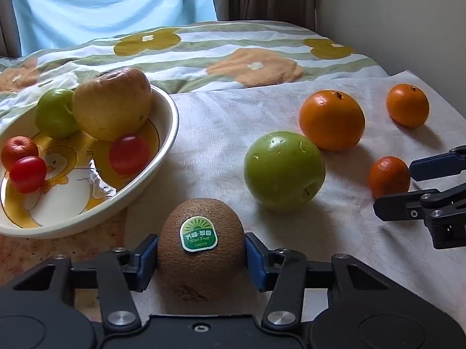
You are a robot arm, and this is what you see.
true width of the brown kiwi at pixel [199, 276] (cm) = 4.3
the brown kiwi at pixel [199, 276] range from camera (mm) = 123
